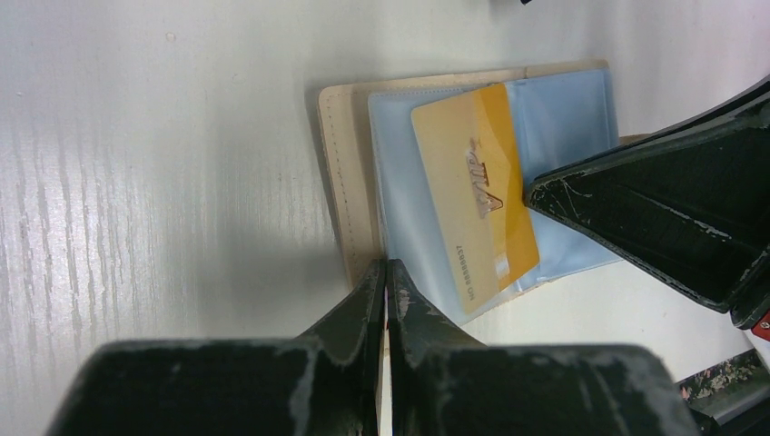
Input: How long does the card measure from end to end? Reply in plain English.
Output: It's about 84 millimetres long.
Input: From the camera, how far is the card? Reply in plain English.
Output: About 155 millimetres.
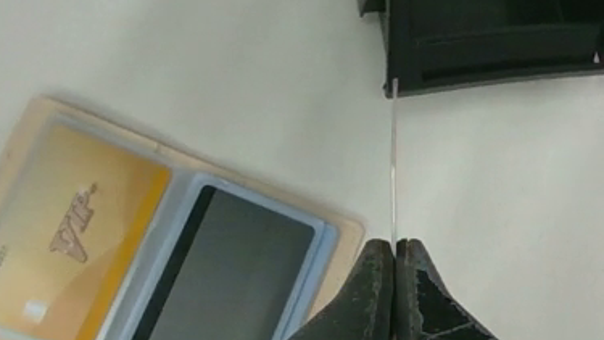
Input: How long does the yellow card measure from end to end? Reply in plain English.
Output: It's about 86 millimetres long.
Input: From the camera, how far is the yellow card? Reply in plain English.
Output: About 296 millimetres.
